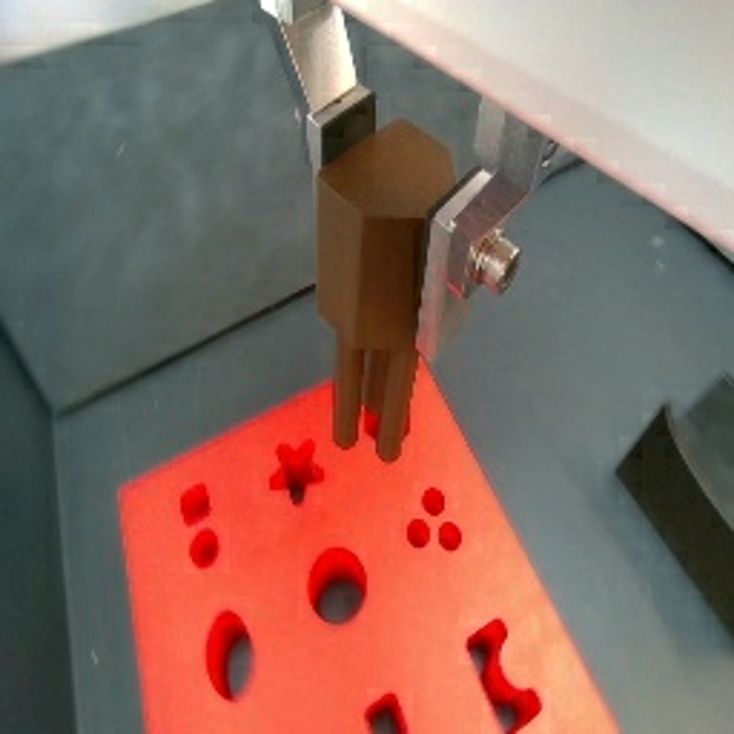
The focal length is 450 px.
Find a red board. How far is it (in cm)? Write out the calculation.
Location: (239, 540)
Edges: (133, 596), (523, 550)
Size in pixels = sqrt((523 - 133)**2 + (596 - 550)**2) = 393 px
True size ~ 24.1 cm
Depth = focal length * true size / size in pixels = 450 * 24.1 / 393 = 27.6 cm
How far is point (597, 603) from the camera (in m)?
0.313
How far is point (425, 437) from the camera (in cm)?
31.7
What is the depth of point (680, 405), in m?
0.383
